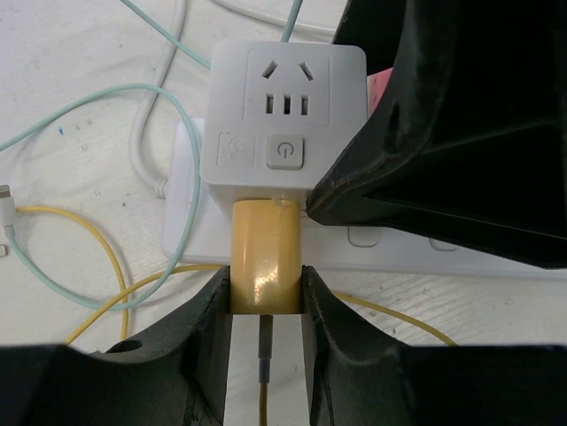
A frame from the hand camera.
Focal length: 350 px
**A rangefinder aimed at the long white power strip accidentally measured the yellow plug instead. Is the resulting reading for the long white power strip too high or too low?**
too low

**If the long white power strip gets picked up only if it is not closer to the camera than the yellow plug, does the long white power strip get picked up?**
yes

